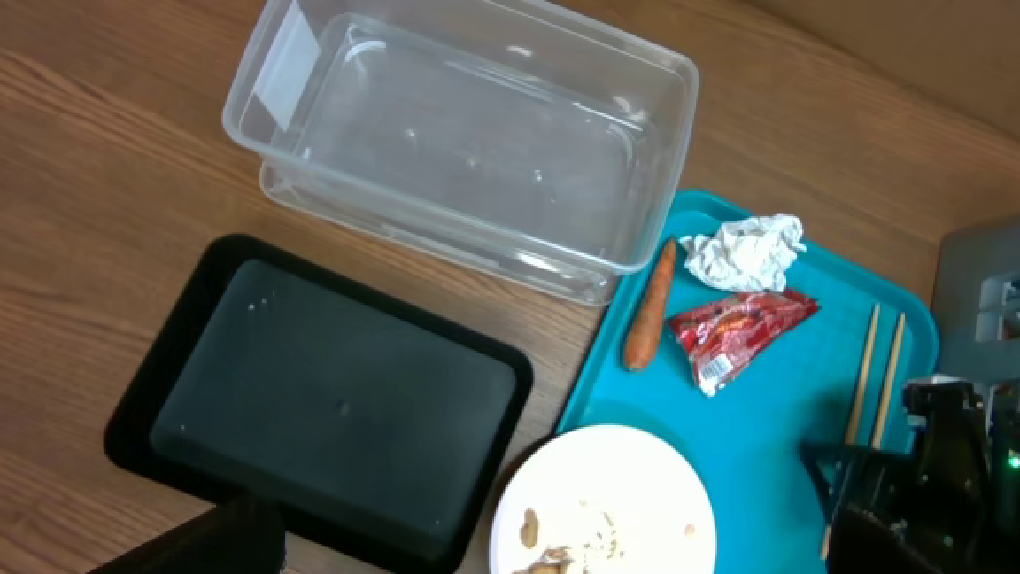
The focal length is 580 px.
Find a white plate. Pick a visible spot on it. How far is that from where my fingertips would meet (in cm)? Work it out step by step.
Where the fingertips would meet: pixel (552, 524), depth ≈ 9.5 cm
White plate: pixel (610, 470), depth ≈ 47.8 cm
Ahead = object depth − fingertip depth = 47.8 − 9.5 = 38.3 cm
Right of the fingertips ≈ 4.4 cm
Down from the fingertips ≈ 9.0 cm
Total distance = √(ahead² + right² + down²) = √(38.3² + 4.4² + 9.0²) = 39.6 cm
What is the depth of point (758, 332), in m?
0.507
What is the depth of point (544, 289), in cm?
50.6
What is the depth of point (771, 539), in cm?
49.6
